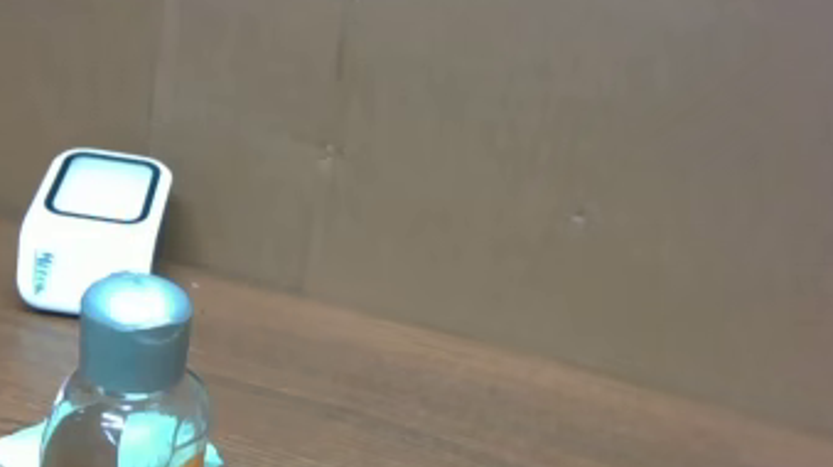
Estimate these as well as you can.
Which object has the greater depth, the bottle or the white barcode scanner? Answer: white barcode scanner
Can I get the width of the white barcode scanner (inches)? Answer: 3.5
